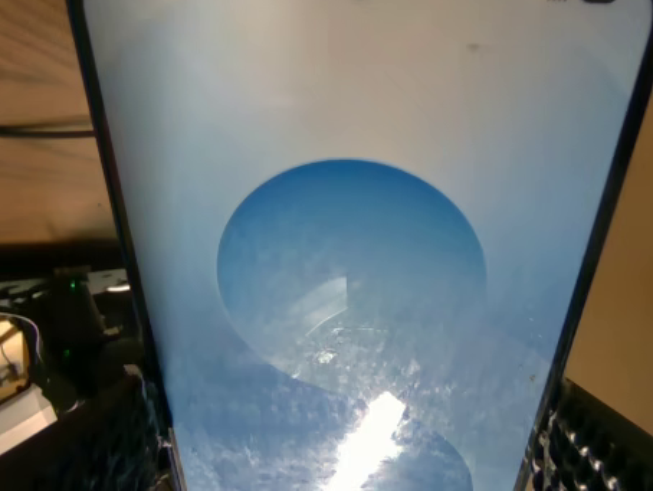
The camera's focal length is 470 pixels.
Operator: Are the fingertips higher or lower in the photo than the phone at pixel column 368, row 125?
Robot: lower
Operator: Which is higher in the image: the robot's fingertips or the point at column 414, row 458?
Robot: the robot's fingertips
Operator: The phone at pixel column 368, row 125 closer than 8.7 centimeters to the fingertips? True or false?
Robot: true
